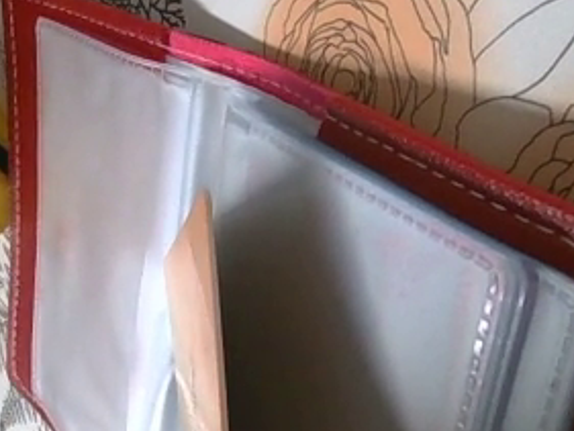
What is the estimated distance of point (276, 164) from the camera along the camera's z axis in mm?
116

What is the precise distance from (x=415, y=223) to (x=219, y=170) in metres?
0.041

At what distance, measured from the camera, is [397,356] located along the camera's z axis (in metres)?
0.100

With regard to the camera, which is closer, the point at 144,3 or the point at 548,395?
the point at 548,395

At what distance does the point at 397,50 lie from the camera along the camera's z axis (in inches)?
4.10

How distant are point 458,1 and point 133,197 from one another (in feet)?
0.240

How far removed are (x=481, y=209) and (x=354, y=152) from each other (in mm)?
21

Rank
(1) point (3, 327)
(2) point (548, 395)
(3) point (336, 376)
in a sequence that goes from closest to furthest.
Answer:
(2) point (548, 395) < (3) point (336, 376) < (1) point (3, 327)

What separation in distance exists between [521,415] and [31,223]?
13.0 cm

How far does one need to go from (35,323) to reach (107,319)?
0.123 ft

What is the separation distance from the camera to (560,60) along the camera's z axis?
8.7 centimetres

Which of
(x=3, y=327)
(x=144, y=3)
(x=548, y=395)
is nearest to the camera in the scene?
(x=548, y=395)

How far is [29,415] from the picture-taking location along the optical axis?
226 mm

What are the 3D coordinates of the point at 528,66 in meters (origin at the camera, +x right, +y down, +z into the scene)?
(0.026, -0.016, 0.090)

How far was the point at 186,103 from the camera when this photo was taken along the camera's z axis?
0.132 metres

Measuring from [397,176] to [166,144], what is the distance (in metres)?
0.050

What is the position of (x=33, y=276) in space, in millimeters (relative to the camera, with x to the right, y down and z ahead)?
(-61, 15, 186)

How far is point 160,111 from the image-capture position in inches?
5.42

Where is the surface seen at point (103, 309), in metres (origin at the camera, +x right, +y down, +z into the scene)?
(-0.038, 0.019, 0.160)

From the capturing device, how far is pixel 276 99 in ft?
0.386

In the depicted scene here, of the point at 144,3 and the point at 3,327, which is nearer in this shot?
the point at 144,3

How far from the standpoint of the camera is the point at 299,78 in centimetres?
11.4
